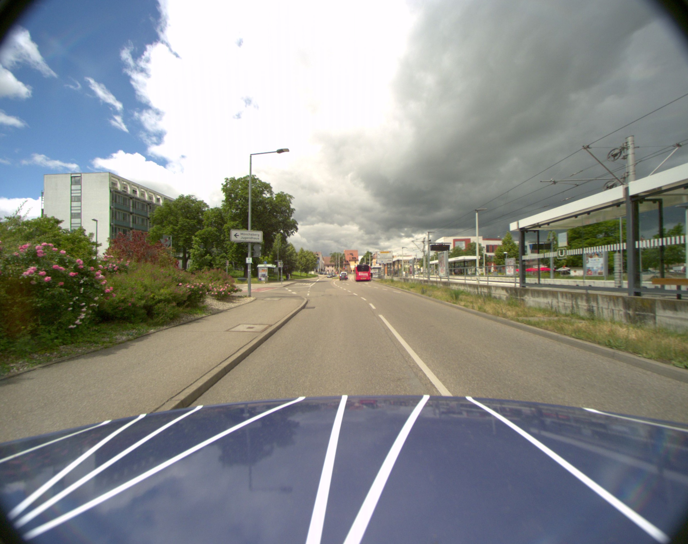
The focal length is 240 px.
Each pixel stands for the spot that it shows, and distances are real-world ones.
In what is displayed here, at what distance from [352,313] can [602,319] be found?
727 cm

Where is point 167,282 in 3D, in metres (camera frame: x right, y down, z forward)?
(-5.84, 0.25, 7.93)

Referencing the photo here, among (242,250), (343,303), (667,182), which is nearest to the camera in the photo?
(667,182)

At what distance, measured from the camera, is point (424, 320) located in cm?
829

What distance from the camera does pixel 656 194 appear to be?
16.8ft

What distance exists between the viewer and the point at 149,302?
6.33 m

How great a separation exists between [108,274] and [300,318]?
6.52 meters

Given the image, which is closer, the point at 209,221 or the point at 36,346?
the point at 36,346

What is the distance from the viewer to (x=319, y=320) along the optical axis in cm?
860

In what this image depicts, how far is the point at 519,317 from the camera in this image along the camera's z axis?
711 centimetres

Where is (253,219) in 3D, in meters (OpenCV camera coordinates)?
(-18.82, -11.23, 49.22)

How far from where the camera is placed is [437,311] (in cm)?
996

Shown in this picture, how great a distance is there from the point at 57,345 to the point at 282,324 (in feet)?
15.0

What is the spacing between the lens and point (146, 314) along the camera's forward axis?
6629 mm

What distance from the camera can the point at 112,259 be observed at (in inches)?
366

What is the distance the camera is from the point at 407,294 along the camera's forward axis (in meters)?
17.2

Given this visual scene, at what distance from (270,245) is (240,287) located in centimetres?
2077

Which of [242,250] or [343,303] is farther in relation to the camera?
[242,250]

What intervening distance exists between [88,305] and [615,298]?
42.3 feet

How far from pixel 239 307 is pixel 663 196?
42.9 ft

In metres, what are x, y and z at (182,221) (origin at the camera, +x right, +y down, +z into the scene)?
(-27.51, -8.97, 40.85)

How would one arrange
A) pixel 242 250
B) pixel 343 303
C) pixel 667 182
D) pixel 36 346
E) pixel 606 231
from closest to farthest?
pixel 36 346 < pixel 667 182 < pixel 343 303 < pixel 242 250 < pixel 606 231

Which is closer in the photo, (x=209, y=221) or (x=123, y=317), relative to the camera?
(x=123, y=317)
